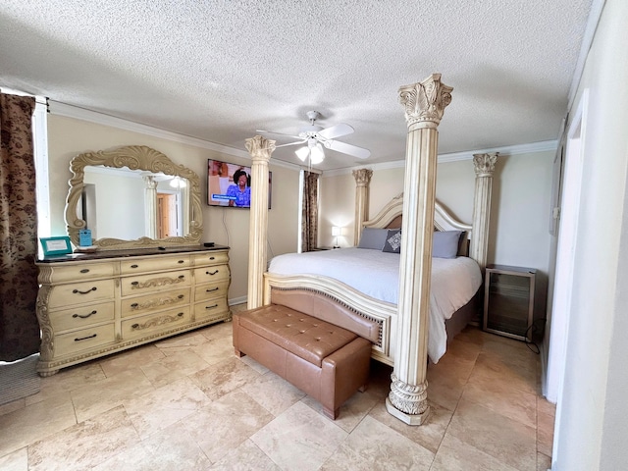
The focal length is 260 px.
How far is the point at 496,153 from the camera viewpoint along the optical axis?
10.9 feet

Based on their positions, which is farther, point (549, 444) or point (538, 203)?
point (538, 203)

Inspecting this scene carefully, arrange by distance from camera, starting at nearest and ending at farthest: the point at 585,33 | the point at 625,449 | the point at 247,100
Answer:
the point at 625,449, the point at 585,33, the point at 247,100

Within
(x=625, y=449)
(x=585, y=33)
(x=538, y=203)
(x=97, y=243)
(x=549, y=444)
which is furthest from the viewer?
(x=538, y=203)

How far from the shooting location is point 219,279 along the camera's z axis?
3.25 metres

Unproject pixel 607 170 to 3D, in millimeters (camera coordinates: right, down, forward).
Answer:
(929, -206, 808)

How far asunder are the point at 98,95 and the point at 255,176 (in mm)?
1506

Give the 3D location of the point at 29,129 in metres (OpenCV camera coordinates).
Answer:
(-2.54, -0.95, 2.29)

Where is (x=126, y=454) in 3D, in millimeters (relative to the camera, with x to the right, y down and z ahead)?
(-1065, 1243, 1450)

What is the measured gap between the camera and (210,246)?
338cm

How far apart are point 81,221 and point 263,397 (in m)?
2.53

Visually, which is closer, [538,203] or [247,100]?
[247,100]

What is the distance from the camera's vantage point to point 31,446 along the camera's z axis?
4.89 feet

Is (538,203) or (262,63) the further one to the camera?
(538,203)

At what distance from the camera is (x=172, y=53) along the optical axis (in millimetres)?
1662

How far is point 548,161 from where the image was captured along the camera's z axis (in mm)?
3193

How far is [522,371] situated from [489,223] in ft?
6.02

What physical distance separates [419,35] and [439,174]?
292cm

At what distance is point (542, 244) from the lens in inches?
128

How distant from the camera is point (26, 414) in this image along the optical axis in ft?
5.67

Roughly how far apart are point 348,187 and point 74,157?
13.0 ft

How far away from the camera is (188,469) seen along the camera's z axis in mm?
1377

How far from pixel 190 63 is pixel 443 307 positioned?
8.74 feet
